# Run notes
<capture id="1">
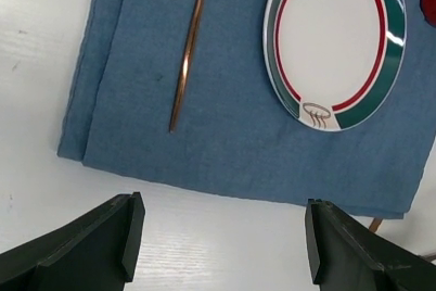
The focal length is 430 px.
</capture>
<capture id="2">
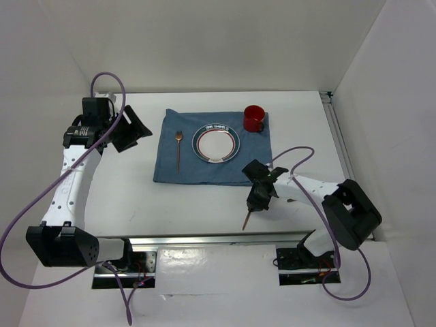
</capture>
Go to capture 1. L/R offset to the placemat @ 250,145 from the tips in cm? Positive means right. 1.6
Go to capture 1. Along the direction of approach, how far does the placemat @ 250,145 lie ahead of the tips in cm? 20.4
